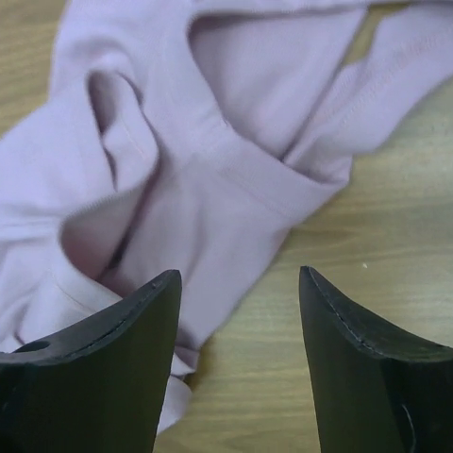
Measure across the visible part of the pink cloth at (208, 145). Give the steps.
Real size ≈ 20.2 cm
Opposite edges: (62, 20), (298, 223)
Size in pixels = √((298 − 62)² + (223 − 20)²) = 311 px
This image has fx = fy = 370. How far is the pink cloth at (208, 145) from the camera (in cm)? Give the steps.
Depth = focal length × real size / size in pixels = 370 × 20.2 / 311 = 24.0 cm
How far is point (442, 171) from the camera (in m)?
0.201
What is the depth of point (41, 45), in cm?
25.0
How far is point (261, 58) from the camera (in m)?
0.215
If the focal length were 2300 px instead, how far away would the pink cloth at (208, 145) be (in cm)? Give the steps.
Depth = focal length × real size / size in pixels = 2300 × 20.2 / 311 = 149.4 cm
